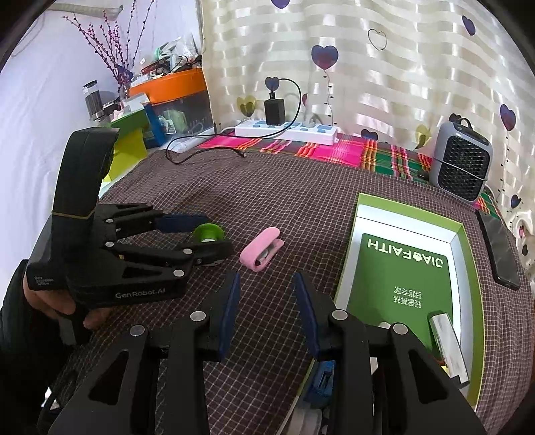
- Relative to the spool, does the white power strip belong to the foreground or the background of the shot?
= the background
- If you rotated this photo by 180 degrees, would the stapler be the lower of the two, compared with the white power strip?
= no
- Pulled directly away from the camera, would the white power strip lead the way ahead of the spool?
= yes
